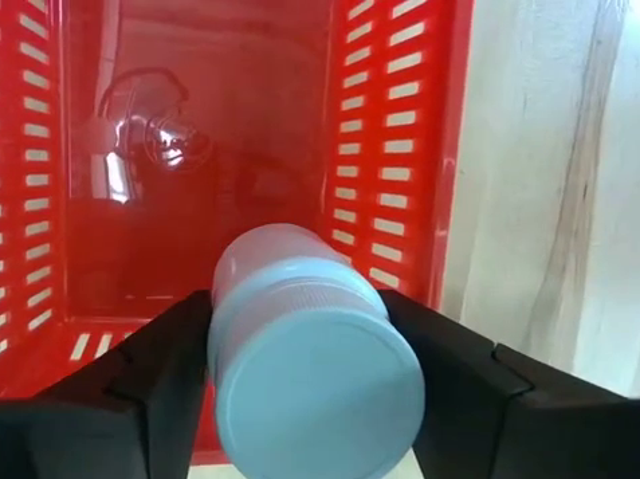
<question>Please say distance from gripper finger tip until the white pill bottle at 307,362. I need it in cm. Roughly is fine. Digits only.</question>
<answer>4</answer>
